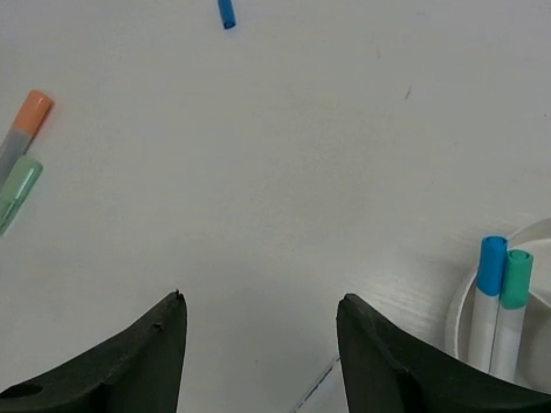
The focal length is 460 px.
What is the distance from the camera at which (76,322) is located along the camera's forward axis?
399 millimetres

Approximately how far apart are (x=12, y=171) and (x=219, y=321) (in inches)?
10.20

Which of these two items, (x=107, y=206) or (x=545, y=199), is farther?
(x=107, y=206)

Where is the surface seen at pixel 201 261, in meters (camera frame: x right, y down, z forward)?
(-0.062, 0.046, 0.385)

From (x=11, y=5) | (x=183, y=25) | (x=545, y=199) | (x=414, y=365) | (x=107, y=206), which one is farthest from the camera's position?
(x=11, y=5)

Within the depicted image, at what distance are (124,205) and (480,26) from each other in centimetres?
33.6

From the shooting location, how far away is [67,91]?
47.0 cm

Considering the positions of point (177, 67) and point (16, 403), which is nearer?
point (16, 403)

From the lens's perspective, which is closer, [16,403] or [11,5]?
[16,403]

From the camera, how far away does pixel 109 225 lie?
41.6 centimetres

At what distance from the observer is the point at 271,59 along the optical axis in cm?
41.9

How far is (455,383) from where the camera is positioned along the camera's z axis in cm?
7.5

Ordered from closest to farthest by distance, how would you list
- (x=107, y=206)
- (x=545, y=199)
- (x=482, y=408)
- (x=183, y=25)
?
(x=482, y=408)
(x=545, y=199)
(x=107, y=206)
(x=183, y=25)

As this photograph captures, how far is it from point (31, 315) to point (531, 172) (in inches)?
17.21

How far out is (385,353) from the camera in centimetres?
9.2

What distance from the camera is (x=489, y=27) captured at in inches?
14.81

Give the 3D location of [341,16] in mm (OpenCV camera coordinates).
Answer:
(57, -165, 413)

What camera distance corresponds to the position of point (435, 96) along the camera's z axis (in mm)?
372

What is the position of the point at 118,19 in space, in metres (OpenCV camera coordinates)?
(-0.160, -0.190, 0.477)

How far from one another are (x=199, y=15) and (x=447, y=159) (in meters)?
0.270

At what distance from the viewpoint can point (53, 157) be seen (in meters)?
0.453

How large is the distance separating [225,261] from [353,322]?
0.269m

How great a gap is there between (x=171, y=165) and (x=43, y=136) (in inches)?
5.92
